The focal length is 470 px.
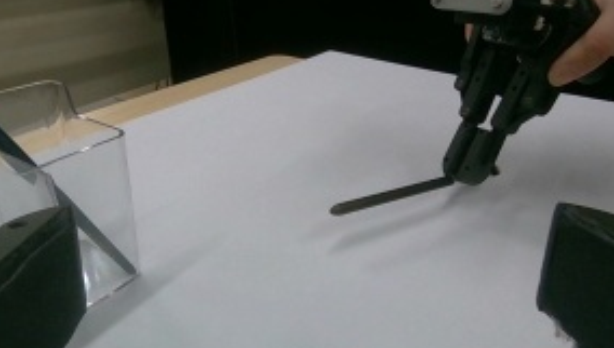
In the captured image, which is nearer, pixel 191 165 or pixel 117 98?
pixel 191 165

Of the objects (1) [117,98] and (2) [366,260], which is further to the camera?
(1) [117,98]

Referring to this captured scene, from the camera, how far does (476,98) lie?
33.9 centimetres

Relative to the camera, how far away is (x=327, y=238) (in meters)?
0.304

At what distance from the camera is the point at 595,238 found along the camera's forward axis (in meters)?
0.078

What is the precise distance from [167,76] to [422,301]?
78.10 inches

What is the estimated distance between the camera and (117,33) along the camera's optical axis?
5.749 ft

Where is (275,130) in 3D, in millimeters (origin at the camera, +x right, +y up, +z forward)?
(-32, 42, 458)

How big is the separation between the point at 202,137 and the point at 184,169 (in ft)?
0.221

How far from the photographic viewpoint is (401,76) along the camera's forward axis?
2.116 feet

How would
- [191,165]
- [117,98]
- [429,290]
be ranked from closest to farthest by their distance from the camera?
[429,290], [191,165], [117,98]

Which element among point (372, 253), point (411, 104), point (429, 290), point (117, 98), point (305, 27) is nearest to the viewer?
point (429, 290)

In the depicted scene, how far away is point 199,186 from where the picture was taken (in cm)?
34.9

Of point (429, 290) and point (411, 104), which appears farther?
point (411, 104)

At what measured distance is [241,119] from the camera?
0.475m

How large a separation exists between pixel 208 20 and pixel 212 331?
4.759ft

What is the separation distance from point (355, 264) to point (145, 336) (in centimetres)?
12.6

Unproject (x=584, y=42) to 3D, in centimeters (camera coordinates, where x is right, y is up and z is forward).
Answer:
(16.4, 7.8, 29.5)

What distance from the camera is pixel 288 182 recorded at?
14.41 inches

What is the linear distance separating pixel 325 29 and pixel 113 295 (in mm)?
1366

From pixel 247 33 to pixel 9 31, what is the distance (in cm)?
75.4

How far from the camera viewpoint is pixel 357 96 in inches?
22.20

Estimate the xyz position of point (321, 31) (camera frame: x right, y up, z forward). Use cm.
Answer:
(4.0, 45.0, 150.7)
